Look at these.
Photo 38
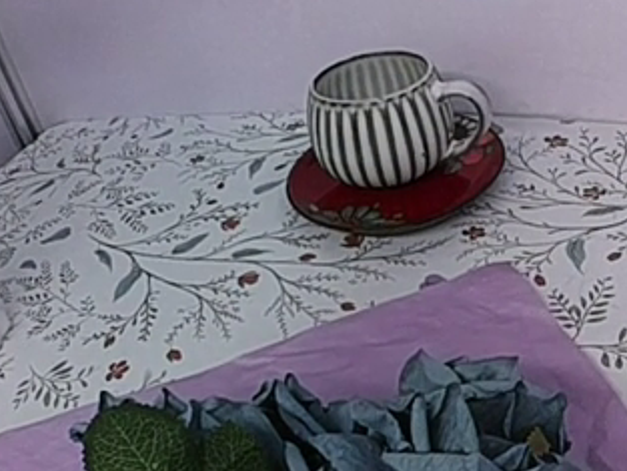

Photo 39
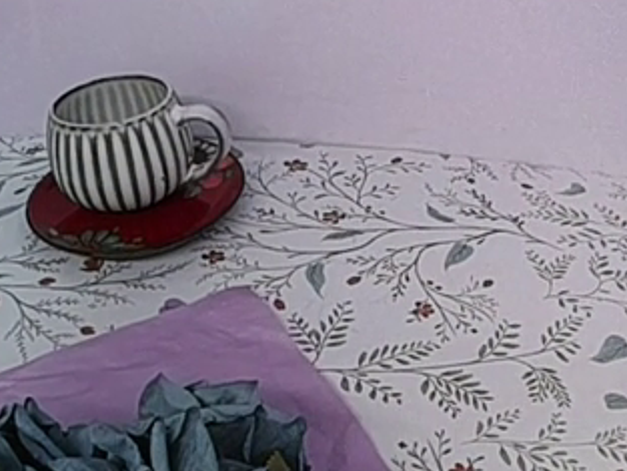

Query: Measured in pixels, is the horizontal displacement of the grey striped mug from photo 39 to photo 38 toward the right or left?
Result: right
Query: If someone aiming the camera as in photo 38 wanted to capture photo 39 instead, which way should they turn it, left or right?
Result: right
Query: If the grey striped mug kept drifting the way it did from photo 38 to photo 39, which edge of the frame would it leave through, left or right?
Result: left
